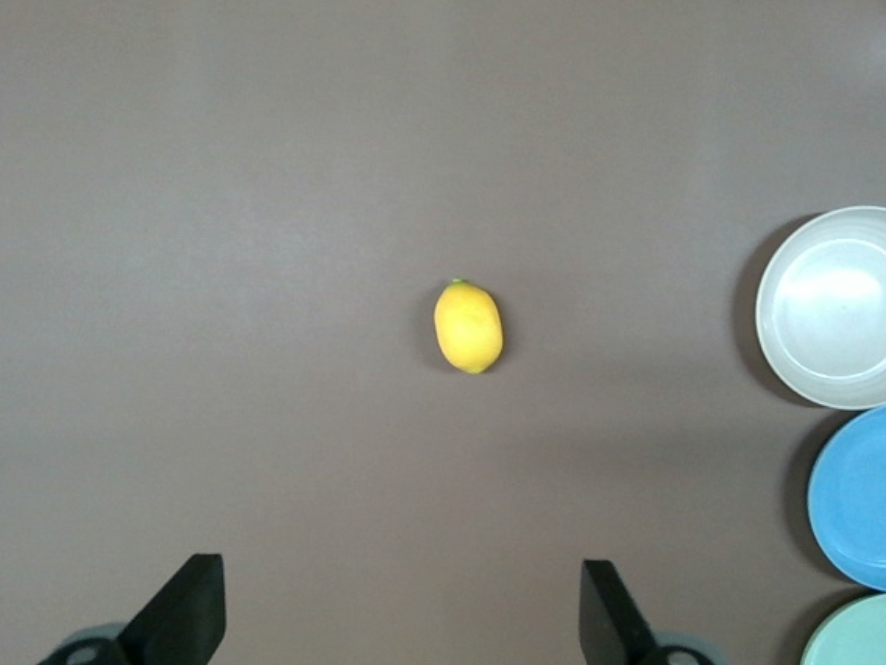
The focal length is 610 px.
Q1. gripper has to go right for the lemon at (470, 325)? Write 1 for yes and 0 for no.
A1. 1

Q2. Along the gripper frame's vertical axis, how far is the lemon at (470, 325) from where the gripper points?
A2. 6.0 cm up

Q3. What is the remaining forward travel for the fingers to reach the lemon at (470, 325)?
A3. about 40.2 cm

